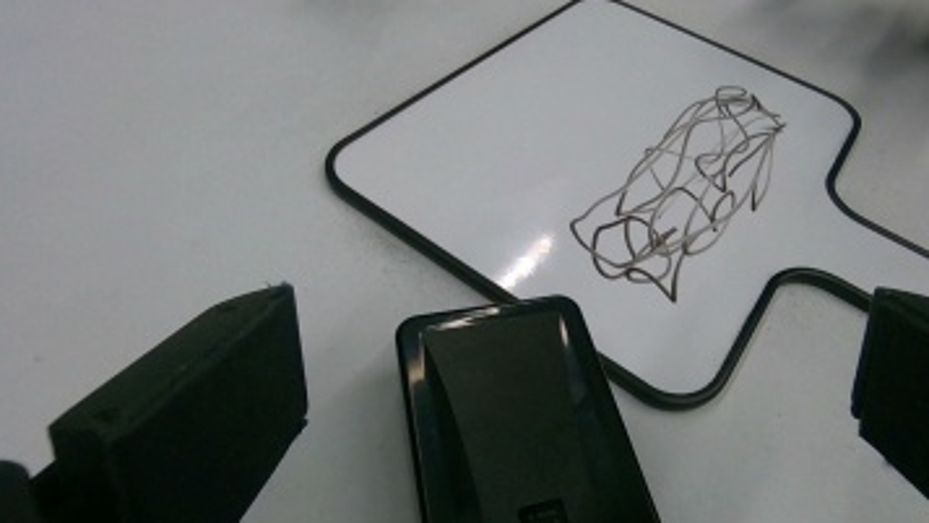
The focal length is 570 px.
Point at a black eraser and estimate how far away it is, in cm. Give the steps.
Pixel: (524, 454)
Edge pixels: (413, 465), (627, 435)
Apparent span = sqrt((627 - 413)^2 + (465 - 435)^2) = 216 px
Actual span: about 4.9 cm
Distance = focal length * actual span / apparent span = 570 * 4.9 / 216 = 12.9 cm
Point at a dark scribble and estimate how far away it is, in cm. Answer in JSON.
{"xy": [680, 191], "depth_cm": 22.4}
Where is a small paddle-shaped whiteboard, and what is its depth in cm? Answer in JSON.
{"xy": [563, 126], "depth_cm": 24.1}
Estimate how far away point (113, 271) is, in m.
0.18
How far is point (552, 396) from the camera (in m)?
0.14
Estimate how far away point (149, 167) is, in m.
0.20
